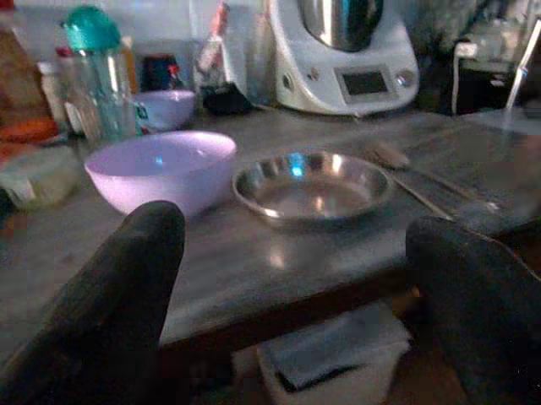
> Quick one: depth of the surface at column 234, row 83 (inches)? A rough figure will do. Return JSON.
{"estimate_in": 30}
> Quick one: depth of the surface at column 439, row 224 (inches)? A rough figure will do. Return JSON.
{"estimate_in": 4}
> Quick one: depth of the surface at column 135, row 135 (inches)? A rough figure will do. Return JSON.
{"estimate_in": 20}
